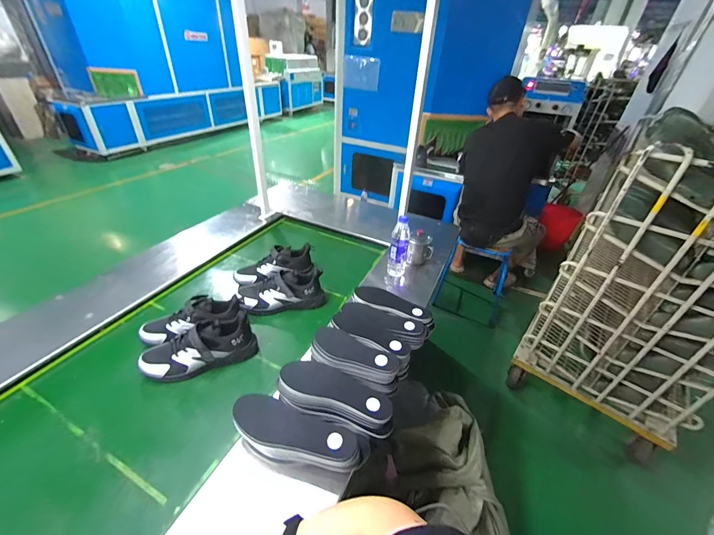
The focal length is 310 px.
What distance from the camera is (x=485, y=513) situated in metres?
0.898

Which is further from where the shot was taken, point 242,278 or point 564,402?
point 564,402

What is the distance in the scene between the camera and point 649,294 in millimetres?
1009

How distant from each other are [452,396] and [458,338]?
26.44 inches

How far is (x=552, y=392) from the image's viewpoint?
138.5cm

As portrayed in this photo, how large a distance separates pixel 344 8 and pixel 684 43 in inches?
80.45

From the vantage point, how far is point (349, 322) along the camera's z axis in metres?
0.864

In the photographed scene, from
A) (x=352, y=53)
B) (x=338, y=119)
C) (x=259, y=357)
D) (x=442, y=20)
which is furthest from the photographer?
(x=338, y=119)

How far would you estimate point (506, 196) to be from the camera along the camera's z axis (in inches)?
62.87

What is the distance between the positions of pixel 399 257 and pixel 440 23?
1.735 m

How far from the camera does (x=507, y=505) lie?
129.8 centimetres

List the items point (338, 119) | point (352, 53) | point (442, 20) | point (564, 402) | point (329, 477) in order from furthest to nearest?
point (338, 119), point (352, 53), point (442, 20), point (564, 402), point (329, 477)

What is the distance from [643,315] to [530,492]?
2.769 ft

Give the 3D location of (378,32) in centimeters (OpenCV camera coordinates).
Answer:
(15.7, -171.8, 224.3)

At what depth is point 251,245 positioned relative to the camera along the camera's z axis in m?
1.240

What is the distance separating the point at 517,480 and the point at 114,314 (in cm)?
166.9

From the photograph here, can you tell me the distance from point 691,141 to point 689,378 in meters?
0.857

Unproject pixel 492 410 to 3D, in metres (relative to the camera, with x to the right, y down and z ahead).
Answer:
(0.650, 0.685, 1.473)

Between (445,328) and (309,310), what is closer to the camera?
(309,310)

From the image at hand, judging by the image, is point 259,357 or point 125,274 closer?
point 259,357

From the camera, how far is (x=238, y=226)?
1.298 metres

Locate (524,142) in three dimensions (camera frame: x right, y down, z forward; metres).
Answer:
(0.826, -0.619, 1.517)

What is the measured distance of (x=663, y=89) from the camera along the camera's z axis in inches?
69.75
